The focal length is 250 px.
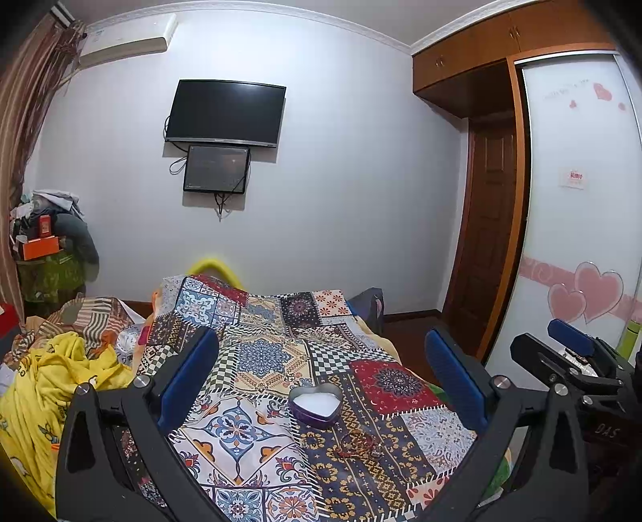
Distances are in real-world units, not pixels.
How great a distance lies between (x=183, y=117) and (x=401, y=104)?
162.9 cm

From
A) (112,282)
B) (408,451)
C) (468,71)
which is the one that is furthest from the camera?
(112,282)

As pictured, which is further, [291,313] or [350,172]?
[350,172]

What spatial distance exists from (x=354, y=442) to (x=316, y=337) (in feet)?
1.576

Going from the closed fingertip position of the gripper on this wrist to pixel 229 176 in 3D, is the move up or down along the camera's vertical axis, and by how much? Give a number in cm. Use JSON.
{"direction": "up", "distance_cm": 53.1}

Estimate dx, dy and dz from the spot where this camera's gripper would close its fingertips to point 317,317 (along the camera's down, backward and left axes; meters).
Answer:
(0.186, -0.786, 0.018)

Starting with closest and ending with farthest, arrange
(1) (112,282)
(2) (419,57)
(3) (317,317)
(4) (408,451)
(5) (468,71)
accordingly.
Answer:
(4) (408,451), (3) (317,317), (5) (468,71), (1) (112,282), (2) (419,57)

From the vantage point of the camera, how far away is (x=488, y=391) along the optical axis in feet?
0.205

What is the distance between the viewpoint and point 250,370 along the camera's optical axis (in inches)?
18.61

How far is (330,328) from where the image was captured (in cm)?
87.0

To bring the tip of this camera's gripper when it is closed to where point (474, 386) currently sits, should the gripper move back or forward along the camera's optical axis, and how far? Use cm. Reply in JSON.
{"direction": "back", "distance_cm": 6.2}

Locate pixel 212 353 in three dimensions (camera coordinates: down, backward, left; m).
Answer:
(0.045, -0.102, 0.052)

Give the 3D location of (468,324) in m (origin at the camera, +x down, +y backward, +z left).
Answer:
(0.581, -1.870, -1.302)

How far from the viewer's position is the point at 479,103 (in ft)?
4.729

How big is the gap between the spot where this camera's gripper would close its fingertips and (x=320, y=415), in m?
0.312

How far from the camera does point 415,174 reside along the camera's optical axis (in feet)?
6.061

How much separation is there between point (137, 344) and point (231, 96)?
4.710 ft

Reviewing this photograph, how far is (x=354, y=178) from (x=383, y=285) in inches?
35.26

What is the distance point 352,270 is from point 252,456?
5.429 ft

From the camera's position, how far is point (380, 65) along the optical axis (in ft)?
4.975

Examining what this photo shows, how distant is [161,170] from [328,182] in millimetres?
1132

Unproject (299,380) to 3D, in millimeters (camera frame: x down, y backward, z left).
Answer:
(258, -479, 47)

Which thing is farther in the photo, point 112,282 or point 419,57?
point 419,57

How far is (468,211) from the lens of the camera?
1.944m

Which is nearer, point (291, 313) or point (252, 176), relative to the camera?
point (291, 313)

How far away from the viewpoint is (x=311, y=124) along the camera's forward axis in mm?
1497

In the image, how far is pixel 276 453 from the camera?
25.8 centimetres
